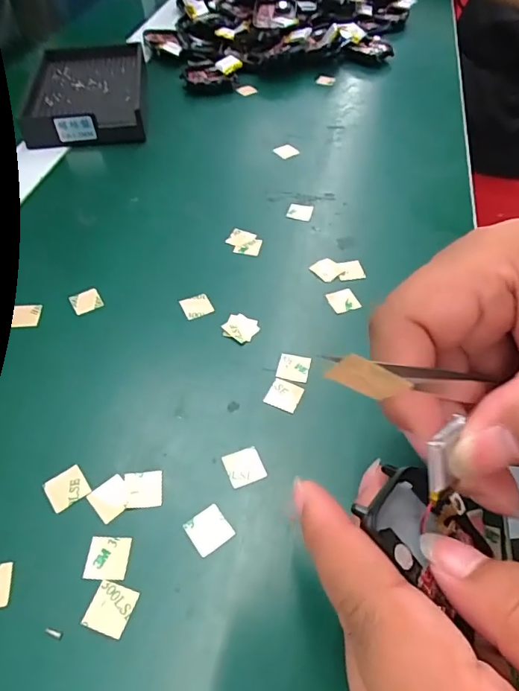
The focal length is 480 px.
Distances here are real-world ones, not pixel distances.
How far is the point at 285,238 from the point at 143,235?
9.0cm

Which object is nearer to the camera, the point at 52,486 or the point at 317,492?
the point at 317,492

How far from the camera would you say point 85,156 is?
36.8cm

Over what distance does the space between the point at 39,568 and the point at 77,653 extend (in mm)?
34

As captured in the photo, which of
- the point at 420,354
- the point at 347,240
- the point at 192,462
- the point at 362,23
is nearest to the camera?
the point at 420,354

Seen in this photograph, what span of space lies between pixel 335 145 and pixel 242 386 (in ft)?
0.767

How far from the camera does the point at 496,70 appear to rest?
2.483ft

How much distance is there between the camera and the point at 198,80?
0.422 m

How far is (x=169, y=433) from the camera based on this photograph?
0.704ft

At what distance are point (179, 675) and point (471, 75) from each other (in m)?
0.891

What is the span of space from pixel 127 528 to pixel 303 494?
8.1 centimetres

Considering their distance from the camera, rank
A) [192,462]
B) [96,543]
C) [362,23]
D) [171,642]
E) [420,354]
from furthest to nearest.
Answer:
[362,23] → [192,462] → [96,543] → [171,642] → [420,354]

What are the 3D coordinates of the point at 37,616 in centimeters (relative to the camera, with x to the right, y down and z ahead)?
(-7.9, 9.7, 17.0)

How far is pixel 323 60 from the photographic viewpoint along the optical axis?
457 millimetres

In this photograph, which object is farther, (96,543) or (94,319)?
(94,319)

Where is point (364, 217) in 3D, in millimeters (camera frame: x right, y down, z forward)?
(69, -84, 316)

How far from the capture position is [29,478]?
0.201 metres

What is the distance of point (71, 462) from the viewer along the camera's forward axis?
0.206 meters

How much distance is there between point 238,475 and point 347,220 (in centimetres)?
18.8

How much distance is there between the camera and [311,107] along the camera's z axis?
414 millimetres

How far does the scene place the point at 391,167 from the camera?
35.7 cm

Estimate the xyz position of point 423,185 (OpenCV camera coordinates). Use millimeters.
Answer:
(119, -117, 347)

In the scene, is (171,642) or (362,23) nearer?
(171,642)
